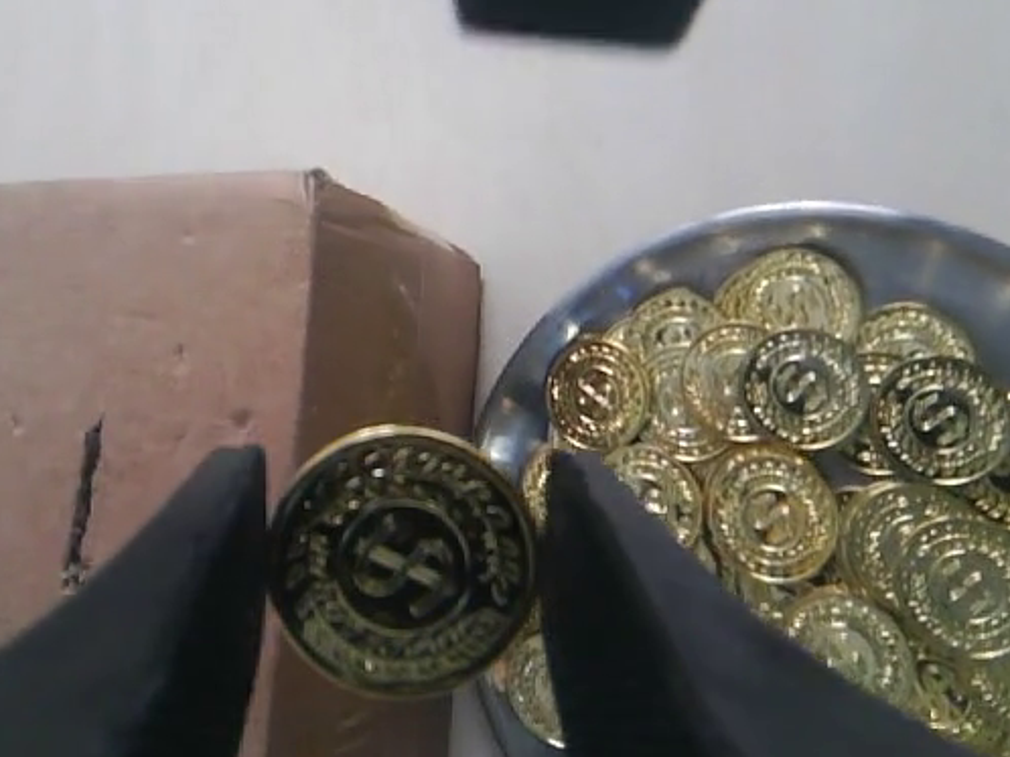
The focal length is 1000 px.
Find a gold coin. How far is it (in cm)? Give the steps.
Position in the image: (404, 561)
Opposite edges: (403, 427), (403, 697)
Apparent size = 697 - 427 = 270 px
Physical size: about 3.0 cm
Distance = focal length * physical size / apparent size = 1000 * 3.0 / 270 = 11.1 cm
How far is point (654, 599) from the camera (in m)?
0.084
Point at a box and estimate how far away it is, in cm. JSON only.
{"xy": [126, 364], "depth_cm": 27.5}
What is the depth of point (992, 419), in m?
0.265
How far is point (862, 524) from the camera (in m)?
0.273
